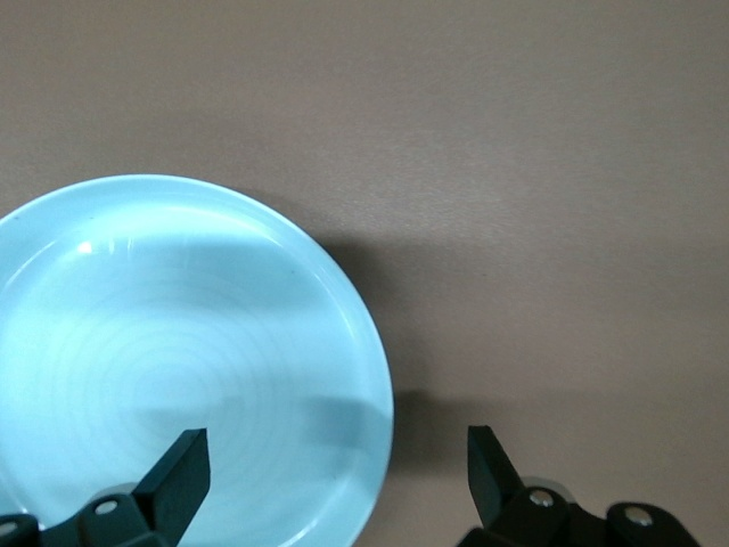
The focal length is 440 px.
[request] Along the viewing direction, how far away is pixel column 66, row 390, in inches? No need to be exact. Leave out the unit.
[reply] 7
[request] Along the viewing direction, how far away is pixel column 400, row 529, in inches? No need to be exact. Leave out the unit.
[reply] 8
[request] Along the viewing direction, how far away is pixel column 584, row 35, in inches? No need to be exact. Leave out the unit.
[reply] 7
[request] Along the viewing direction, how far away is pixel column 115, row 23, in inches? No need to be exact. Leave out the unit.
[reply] 7
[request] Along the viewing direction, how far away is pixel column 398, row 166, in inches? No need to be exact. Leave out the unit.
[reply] 7
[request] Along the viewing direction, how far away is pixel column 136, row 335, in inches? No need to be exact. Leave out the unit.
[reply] 7
